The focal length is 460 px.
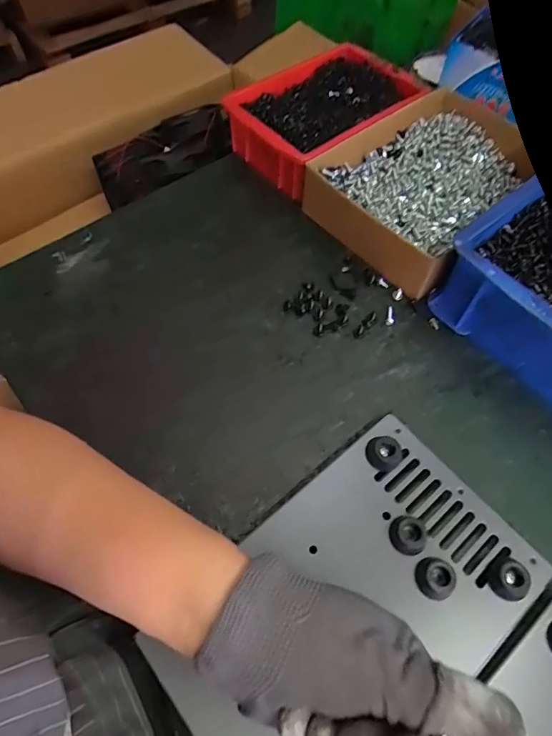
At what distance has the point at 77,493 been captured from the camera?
0.832 ft

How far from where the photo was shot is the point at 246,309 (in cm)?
41.1

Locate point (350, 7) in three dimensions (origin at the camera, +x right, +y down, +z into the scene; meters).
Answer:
(0.138, -0.673, 0.851)

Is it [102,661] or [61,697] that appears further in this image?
[102,661]

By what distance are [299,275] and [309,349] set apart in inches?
3.23

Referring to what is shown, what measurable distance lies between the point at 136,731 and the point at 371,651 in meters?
0.209

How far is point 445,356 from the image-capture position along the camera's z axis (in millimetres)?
398

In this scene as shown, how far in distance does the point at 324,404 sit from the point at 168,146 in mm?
562

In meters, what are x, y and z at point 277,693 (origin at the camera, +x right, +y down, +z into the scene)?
(0.001, 0.135, 0.189)

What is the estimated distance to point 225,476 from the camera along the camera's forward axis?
1.118ft

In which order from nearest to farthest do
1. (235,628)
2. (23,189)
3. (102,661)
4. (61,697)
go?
(235,628) → (61,697) → (102,661) → (23,189)

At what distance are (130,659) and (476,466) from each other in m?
0.298

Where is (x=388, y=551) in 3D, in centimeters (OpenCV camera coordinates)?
(7.5, 12.3, 30.5)

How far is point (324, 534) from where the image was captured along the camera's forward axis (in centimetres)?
30.6

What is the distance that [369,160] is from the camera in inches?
18.54

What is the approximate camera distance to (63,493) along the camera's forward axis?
0.827ft

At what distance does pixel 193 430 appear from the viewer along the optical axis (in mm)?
354

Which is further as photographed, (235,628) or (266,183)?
(266,183)

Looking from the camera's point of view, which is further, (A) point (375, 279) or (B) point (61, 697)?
(A) point (375, 279)

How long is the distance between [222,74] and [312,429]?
29.46 inches

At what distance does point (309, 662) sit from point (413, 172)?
464 millimetres

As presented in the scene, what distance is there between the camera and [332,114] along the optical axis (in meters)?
0.481

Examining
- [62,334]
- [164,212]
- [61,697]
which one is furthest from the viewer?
[164,212]
